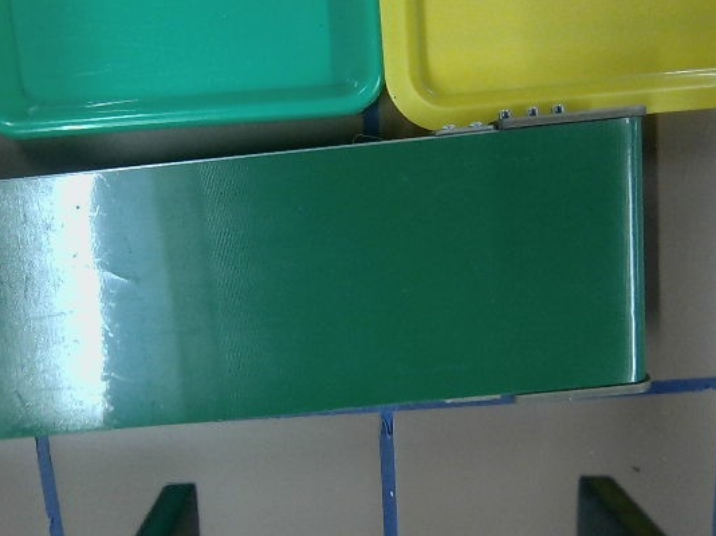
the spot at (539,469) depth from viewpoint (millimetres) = 448
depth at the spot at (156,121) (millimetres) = 372
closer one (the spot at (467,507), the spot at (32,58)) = spot at (32,58)
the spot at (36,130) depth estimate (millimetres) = 371
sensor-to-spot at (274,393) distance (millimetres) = 359
